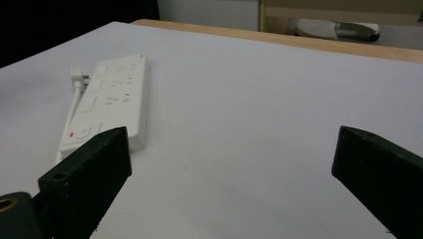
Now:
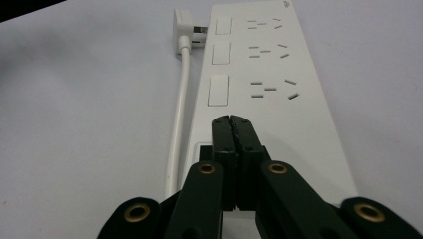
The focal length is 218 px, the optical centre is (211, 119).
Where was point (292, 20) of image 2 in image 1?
[141, 64]
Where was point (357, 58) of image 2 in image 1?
[179, 79]
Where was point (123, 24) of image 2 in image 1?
[41, 81]
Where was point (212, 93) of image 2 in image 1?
[85, 106]
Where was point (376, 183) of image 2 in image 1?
[164, 131]
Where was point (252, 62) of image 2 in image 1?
[111, 88]
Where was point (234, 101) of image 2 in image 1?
[95, 107]
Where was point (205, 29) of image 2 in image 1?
[90, 76]
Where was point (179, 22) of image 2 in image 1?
[72, 74]
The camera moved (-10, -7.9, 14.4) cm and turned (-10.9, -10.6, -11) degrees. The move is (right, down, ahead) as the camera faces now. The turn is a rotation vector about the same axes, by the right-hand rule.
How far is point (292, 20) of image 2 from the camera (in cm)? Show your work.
In image 1: (141, 64)
Lens distortion: small
With the camera's turn undone = (141, 64) rotated by (10.9, 10.6, 11) degrees = (196, 11)
Parallax in x = 196 - 292 = -96 px
Pixels from centre = 196 - 211 = -15 px
Depth = (focal length · move right - pixels from centre · move ahead) / parallax = (218 · (-10) - (-15) · 14.4) / (-96) = (-2180 - (-216)) / (-96) = -1964 / (-96) = 20.5 cm
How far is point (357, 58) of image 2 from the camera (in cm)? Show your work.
In image 1: (179, 79)
Lens distortion: small
With the camera's turn undone = (179, 79) rotated by (10.9, 10.6, 11) degrees = (232, 33)
Parallax in x = 232 - 357 = -125 px
Pixels from centre = 232 - 211 = 21 px
Depth = (focal length · move right - pixels from centre · move ahead) / parallax = (218 · (-10) - 21 · 14.4) / (-125) = (-2180 - 302.4) / (-125) = -2482.4 / (-125) = 19.9 cm
